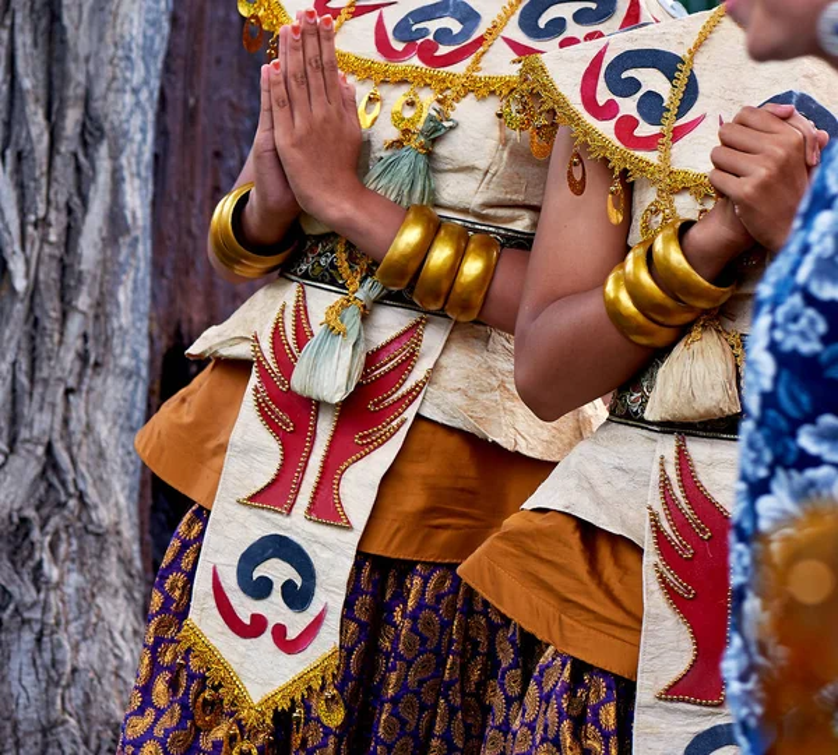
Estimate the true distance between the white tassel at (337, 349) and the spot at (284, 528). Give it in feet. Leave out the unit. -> 0.6
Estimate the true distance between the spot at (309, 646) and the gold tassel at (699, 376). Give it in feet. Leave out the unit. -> 1.6
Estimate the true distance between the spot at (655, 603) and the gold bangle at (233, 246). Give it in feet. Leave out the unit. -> 1.9
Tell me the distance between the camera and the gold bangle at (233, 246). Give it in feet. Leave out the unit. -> 6.4
